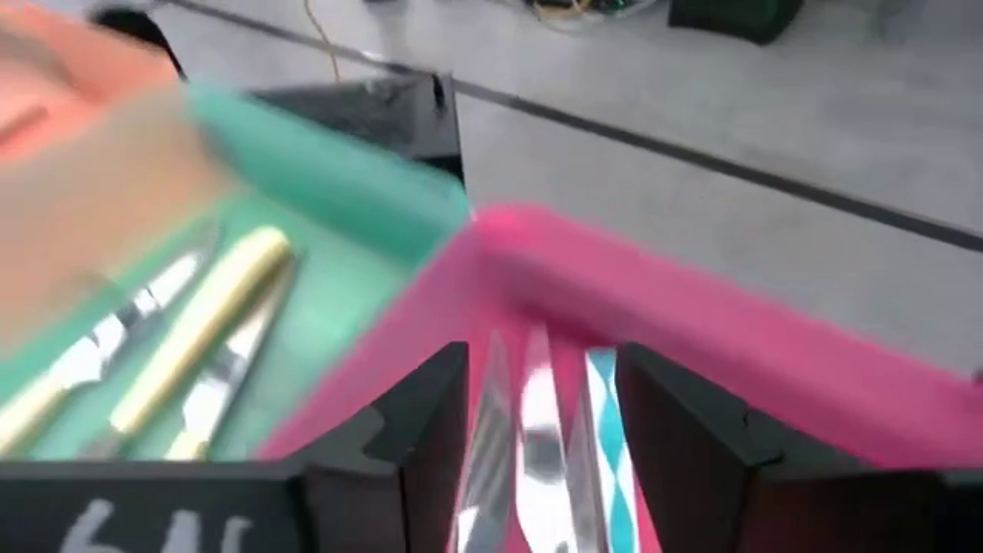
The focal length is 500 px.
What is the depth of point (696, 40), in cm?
213.0
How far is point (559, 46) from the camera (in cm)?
217.3
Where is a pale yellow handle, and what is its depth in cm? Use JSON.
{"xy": [261, 251], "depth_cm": 25.5}
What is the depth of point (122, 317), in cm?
24.2
